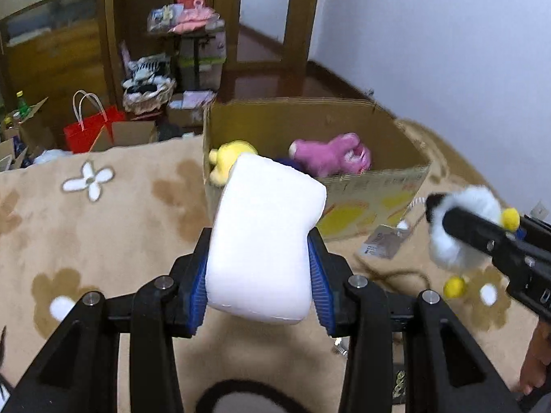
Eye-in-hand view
(1) Find an open brown cardboard box and give the pixel.
Solution: x=378, y=189
(2) Locate a white roll-shaped plush cushion and estimate the distance from the camera (cm).
Solution: x=264, y=238, 9.8 cm
(3) How far off is the tan flowered blanket near x=61, y=230 from whoever took this picture?
Solution: The camera depth at the tan flowered blanket near x=61, y=230 is 25.2 cm.
